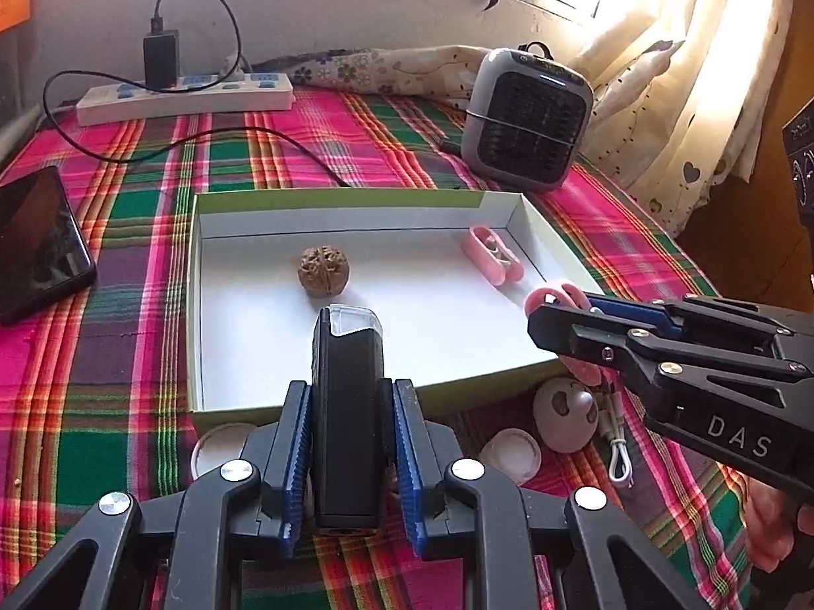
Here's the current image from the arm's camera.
<question>Relative to the power strip, is the black phone closer to or farther from the camera?</question>
<answer>closer</answer>
<question>When the walnut is moved over to the power strip, does it end up farther from the camera or closer to it?</question>
<answer>farther</answer>
<question>Quick one: the walnut wider than 50 mm?</question>
<answer>no</answer>
<question>In image coordinates, is the power strip located right or left of the walnut?</question>
<answer>left</answer>
<question>right or left: where does the black phone have to go to get to the walnut?</question>
<answer>right</answer>
